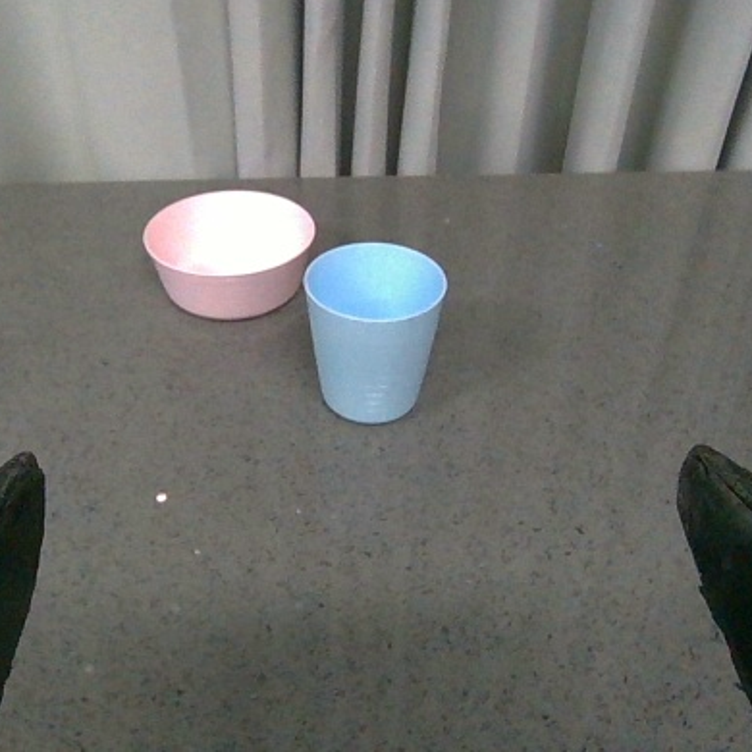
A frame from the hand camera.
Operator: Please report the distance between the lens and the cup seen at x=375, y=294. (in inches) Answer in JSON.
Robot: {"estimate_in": 17.9}
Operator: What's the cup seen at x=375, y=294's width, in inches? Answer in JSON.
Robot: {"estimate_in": 2.5}
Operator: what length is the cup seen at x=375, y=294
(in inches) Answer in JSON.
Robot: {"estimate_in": 4.1}
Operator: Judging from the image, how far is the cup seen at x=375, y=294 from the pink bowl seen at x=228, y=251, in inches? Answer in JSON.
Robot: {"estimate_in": 6.9}
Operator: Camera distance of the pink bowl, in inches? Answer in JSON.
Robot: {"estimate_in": 23.5}
